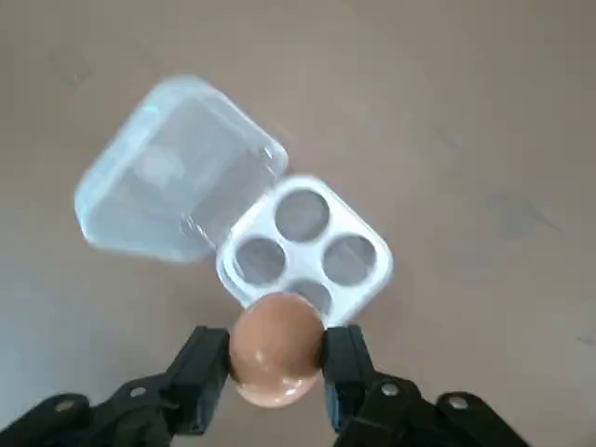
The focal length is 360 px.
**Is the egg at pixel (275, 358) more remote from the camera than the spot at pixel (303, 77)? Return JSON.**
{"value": false}

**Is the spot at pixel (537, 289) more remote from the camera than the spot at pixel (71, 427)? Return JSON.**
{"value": true}

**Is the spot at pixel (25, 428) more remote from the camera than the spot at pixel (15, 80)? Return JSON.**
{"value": false}

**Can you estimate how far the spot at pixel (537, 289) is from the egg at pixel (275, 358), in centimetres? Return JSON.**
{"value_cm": 25.8}

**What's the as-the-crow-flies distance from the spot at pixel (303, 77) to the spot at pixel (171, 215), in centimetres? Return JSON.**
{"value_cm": 13.9}

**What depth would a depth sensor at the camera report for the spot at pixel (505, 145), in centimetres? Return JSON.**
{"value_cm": 27.2}

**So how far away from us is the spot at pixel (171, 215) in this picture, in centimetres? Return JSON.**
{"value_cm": 24.0}

